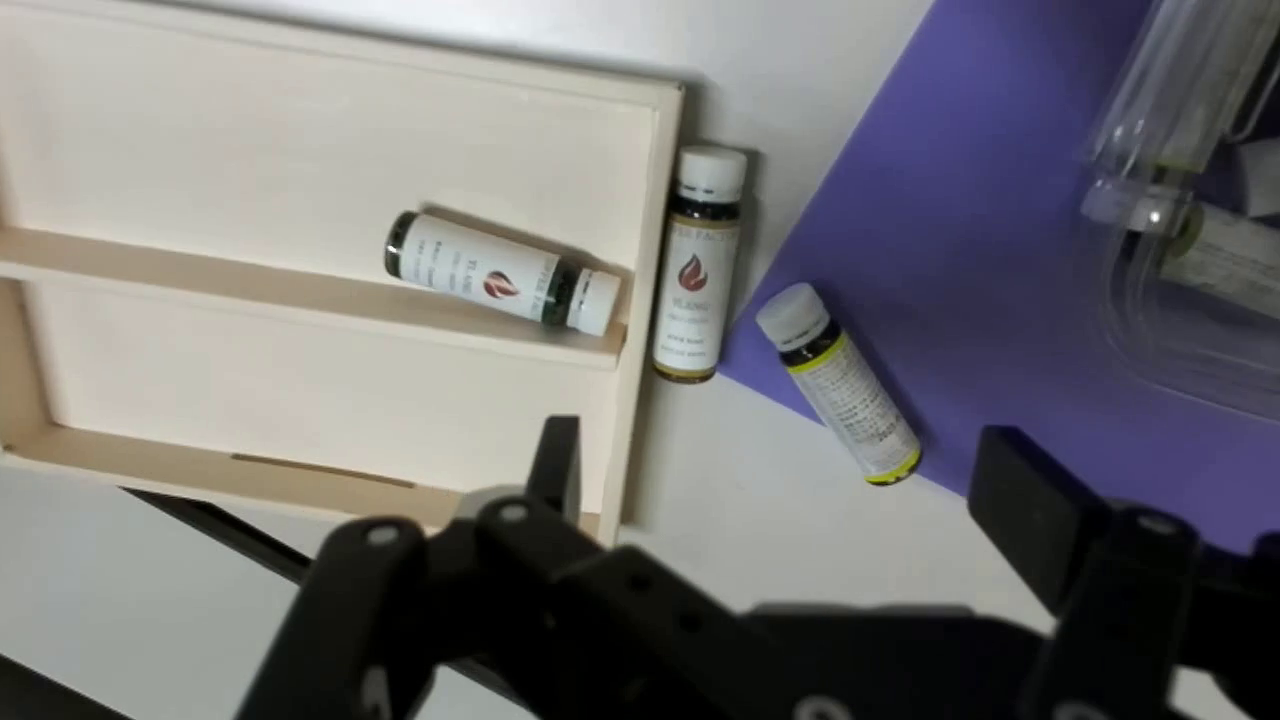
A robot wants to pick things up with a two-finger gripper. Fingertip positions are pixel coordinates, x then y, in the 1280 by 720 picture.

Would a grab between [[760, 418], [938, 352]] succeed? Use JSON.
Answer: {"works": true}

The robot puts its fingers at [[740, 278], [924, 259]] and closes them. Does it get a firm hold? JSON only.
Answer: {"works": false, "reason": "slips"}

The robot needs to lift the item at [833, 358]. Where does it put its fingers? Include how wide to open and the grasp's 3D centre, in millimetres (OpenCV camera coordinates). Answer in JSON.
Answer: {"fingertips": [[784, 407], [895, 344]], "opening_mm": 45, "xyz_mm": [70, 4, 264]}

